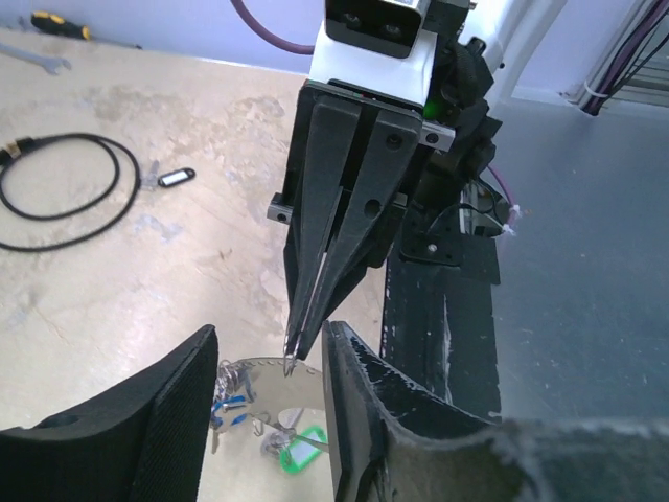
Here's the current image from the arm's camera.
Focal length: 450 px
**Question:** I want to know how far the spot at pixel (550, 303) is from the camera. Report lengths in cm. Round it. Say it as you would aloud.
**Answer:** Fifty centimetres.

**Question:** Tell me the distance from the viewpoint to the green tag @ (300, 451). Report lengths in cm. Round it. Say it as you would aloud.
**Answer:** Thirty-seven centimetres.

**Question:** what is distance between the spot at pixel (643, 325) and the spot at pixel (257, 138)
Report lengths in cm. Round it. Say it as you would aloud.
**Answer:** Fifty centimetres.

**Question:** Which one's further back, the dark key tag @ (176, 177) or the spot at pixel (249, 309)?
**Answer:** The dark key tag @ (176, 177).

